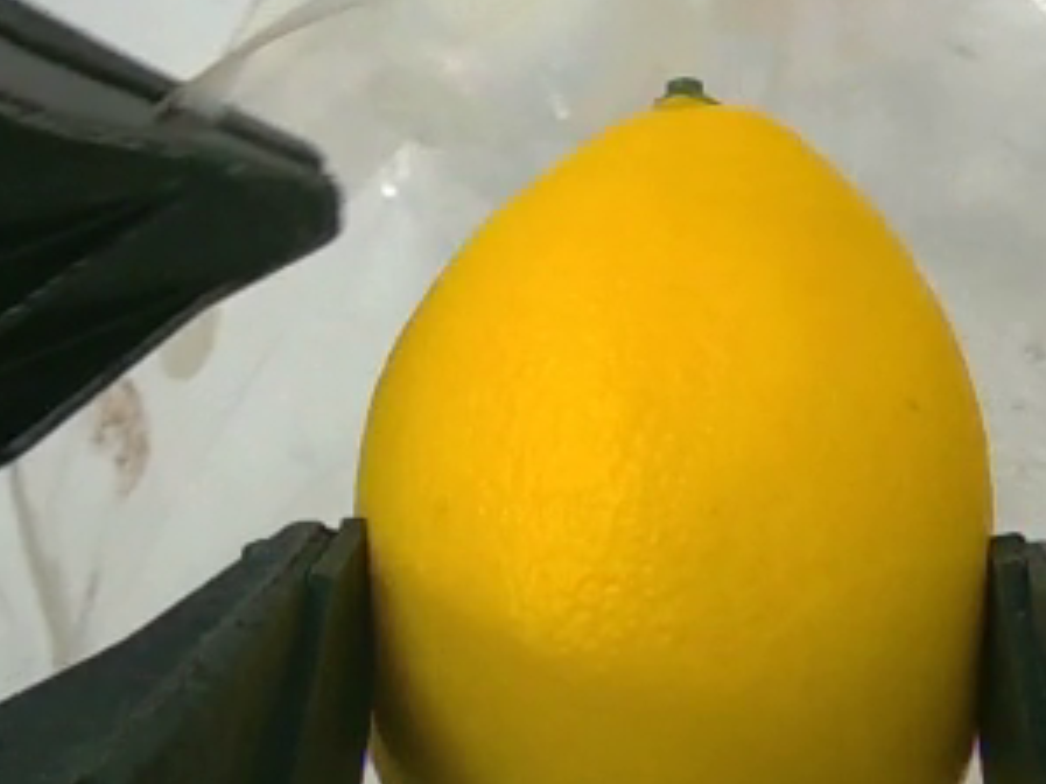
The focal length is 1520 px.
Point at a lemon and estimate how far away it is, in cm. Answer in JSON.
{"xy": [669, 463], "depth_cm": 12.2}
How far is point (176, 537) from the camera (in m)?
0.489
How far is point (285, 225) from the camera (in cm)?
24.6
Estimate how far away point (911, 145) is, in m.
0.409
